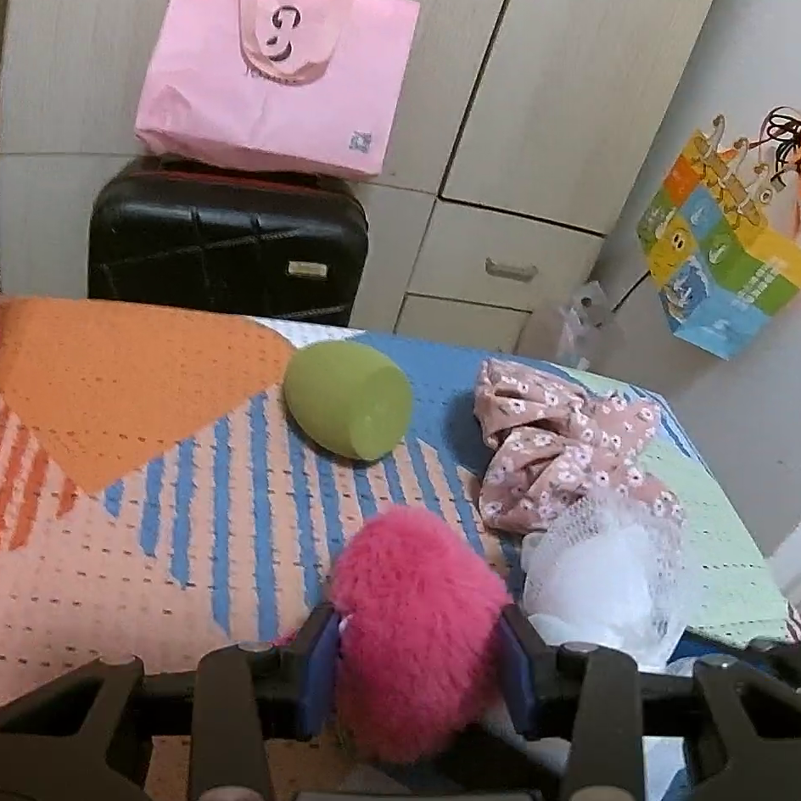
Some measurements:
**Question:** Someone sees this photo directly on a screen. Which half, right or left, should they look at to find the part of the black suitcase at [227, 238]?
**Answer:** left

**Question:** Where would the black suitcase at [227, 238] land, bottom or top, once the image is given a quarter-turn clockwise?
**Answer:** top

